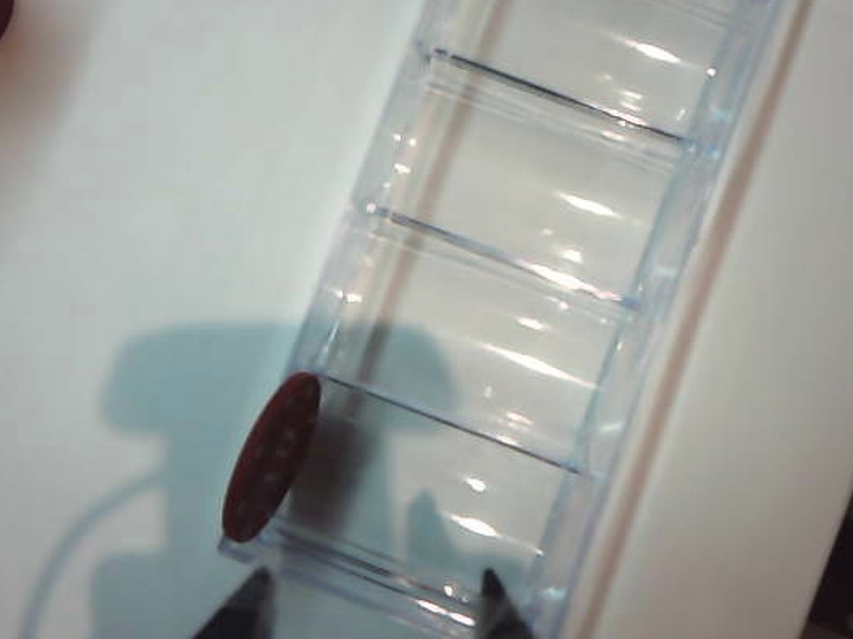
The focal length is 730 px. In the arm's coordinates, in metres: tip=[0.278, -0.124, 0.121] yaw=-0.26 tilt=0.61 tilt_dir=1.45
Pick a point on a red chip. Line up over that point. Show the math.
Red chip: at (275, 449)
Spot straight below the gripper: (440, 493)
Gap right in the picture ≈ -0.032 m
Gap up in the picture ≈ 0.013 m
Picture right, in the arm's axes = (cos(yaw), sin(yaw)) = (cos(-0.26), sin(-0.26)) = (0.966, -0.257)
Picture up, in the arm's axes = (-sin(yaw), cos(yaw)) = (0.257, 0.966)
Move = gap right · picture right + gap up · picture up = -0.032 · (0.966, -0.257) + 0.013 · (0.257, 0.966) = (-0.028, 0.021) m
New position = tip + move = (0.278, -0.124) + (-0.028, 0.021) = (0.250, -0.103) m
Length of the move = √((-0.028)² + 0.021²) = 0.035 m
Lined up before moving (within 0.02 m)? 0.035 ≥ 0.02, so no
